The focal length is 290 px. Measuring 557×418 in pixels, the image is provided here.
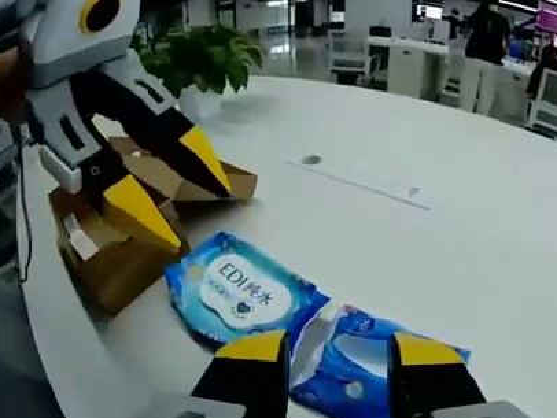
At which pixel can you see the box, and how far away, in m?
(129, 269), 0.329 m

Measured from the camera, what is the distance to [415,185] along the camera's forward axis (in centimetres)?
47.4

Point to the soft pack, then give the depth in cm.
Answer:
(313, 337), 24.2 cm

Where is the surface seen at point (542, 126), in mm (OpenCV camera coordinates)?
(2102, -676, 1557)

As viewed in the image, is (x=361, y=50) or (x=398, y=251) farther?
(x=361, y=50)

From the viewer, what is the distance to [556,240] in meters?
0.307

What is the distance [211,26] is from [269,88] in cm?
44.3

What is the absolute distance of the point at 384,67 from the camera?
2.969m

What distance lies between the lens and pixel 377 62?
2937 mm

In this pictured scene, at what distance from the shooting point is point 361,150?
1.965 feet

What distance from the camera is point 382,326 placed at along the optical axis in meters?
0.220

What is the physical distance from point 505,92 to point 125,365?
305.6 cm

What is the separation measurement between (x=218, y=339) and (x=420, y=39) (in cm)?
549.8

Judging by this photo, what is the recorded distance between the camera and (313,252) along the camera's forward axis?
1.241ft

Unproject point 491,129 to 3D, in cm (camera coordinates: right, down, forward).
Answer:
(61.8, -23.7, 66.3)

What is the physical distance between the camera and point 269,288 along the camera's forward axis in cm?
30.0

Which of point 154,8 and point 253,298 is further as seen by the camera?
point 154,8

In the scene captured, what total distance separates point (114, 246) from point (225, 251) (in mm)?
140

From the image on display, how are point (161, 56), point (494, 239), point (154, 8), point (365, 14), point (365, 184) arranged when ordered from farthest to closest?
point (154, 8), point (365, 14), point (161, 56), point (365, 184), point (494, 239)
